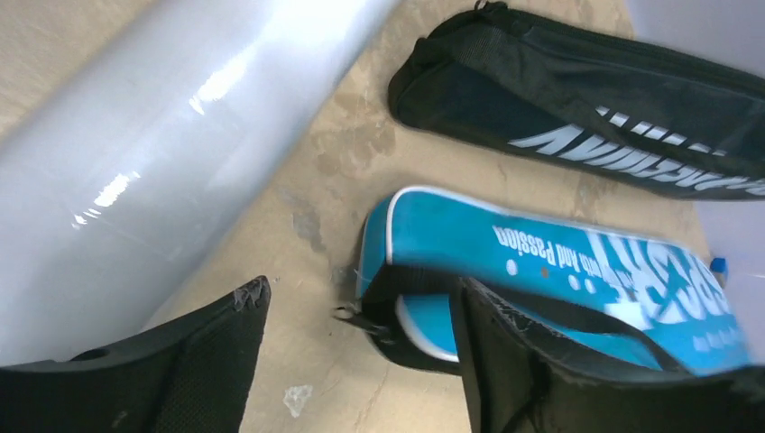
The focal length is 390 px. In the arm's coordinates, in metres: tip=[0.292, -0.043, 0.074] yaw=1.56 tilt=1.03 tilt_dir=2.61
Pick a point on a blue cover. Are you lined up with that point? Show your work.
Blue cover: pixel (625, 274)
Where the gripper would land if lowered straight down: (291, 269)
Error right in the picture ~ 0.325 m
Error up in the picture ~ -0.025 m
Picture right, in the arm's axes = (cos(yaw), sin(yaw)) = (cos(1.56), sin(1.56)) = (0.011, 1.000)
Picture up, in the arm's axes = (-sin(yaw), cos(yaw)) = (-1.000, 0.011)
Move = error right * picture right + error up * picture up = 0.325 * (0.011, 1.000) + (-0.025) * (-1.000, 0.011) = (0.029, 0.325) m
New position = tip + move = (0.292, -0.043) + (0.029, 0.325) = (0.321, 0.282) m
Distance to move = sqrt(0.029**2 + 0.325**2) = 0.326 m
Lined up (within 0.02 m)? 0.326 >= 0.02, so no
